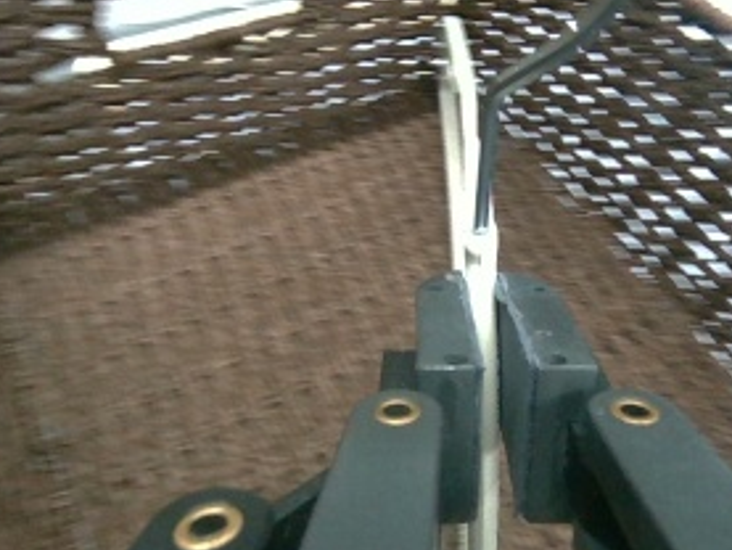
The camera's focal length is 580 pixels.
Input: Between the point at (728, 75) and the basket floor at pixel (202, 360), what's closest to the camera?
[a] the point at (728, 75) [b] the basket floor at pixel (202, 360)
Output: a
Input: The point at (553, 493) is how far from the camera?
[a] 8.0cm [b] 12.5cm
Output: a
Input: Quick one: depth of the point at (25, 51)?
[a] 10.9cm [b] 32.5cm [c] 15.7cm [d] 22.6cm
Output: d
Input: I need to know: is the point at (585, 130) nearer the camera than the point at (70, 469) is?
[a] Yes [b] No
Output: b
Input: Distance from the point at (585, 130) to the basket floor at pixel (202, 360)?
[a] 19.3cm [b] 43.1cm [c] 28.8cm [d] 12.9cm
Output: a
Input: How far is the point at (318, 458) from where the picture was taken?
[a] 20.9cm [b] 10.2cm
Output: a
Input: Estimate the real-world distance between the point at (553, 493) and the point at (25, 51).
[a] 5.1cm [b] 2.3cm [c] 11.0cm [d] 23.9cm
Output: d
Input: Checking: how far is the point at (728, 75) from the point at (318, 458)?
[a] 19.7cm [b] 42.1cm [c] 90.2cm [d] 9.2cm
Output: a
